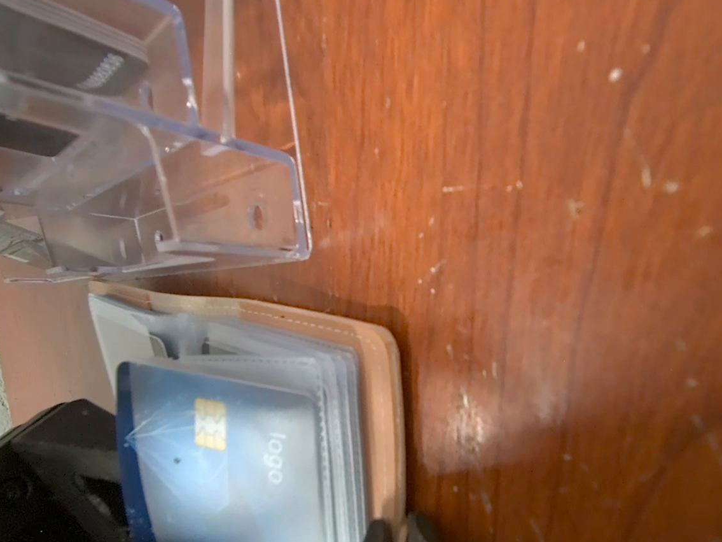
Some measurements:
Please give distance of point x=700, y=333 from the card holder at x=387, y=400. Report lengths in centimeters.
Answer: 5.6
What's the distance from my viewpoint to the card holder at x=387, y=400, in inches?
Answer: 3.5
